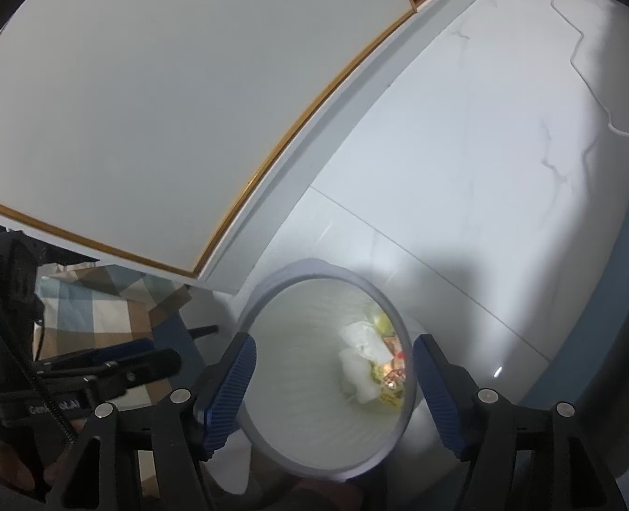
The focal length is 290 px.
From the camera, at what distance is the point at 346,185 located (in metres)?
0.56

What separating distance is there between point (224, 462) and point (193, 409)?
0.912 feet

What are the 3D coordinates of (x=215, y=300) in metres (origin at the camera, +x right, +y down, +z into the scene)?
(-0.249, 0.110, 0.680)

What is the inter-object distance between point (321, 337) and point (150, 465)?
0.29 meters

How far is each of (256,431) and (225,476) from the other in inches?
2.77

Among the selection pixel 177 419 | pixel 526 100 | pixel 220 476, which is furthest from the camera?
pixel 526 100

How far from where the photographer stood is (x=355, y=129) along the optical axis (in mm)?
585

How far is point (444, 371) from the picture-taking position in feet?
0.28

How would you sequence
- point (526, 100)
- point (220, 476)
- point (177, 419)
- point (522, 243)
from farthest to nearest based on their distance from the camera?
point (526, 100) → point (522, 243) → point (220, 476) → point (177, 419)

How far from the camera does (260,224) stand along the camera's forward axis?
579 mm

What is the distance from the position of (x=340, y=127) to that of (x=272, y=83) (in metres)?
0.19

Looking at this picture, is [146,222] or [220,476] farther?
[146,222]

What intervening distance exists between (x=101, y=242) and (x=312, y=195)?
42.1cm

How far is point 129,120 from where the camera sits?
306mm

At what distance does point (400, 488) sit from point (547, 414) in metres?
0.43

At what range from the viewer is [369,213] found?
0.51m

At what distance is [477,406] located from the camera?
0.214 feet

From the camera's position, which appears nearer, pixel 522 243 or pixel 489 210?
pixel 522 243

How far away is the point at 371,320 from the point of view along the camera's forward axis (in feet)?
1.44

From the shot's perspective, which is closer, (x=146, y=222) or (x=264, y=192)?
(x=146, y=222)

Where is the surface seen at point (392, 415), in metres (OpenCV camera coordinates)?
(0.111, 0.236, 0.363)

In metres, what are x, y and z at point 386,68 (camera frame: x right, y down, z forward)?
(0.153, -0.421, 0.530)

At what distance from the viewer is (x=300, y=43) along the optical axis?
390 millimetres
